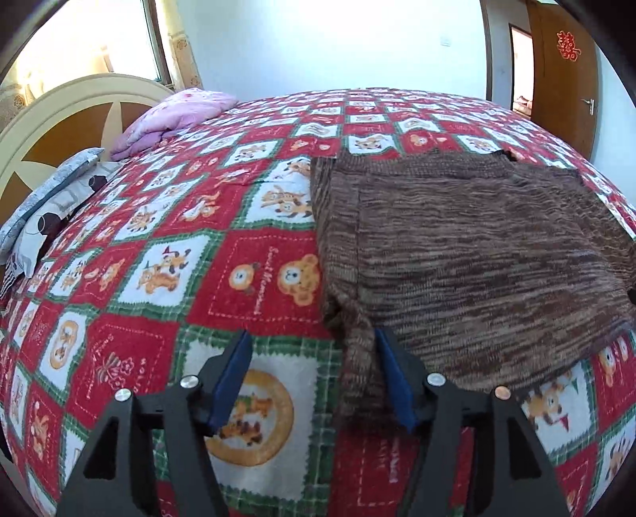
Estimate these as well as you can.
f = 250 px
Does the point at (x=197, y=334) appear closer to the camera than the point at (x=348, y=217) in this picture? True or false? true
Find which of the point at (x=461, y=113) and the point at (x=174, y=92) lies farther from the camera. Use a full sentence. Of the point at (x=461, y=113) and the point at (x=174, y=92), the one farther from the camera is the point at (x=174, y=92).
Along the viewing direction, how far away is the point at (x=482, y=116)? Use a full sentence. The point at (x=482, y=116) has a depth from the camera of 46cm.
Estimate the real-world distance between the point at (x=461, y=113) and the point at (x=482, y=116). Use a full sentence. A string stretched from the point at (x=461, y=113) to the point at (x=482, y=116) would measure 9cm.
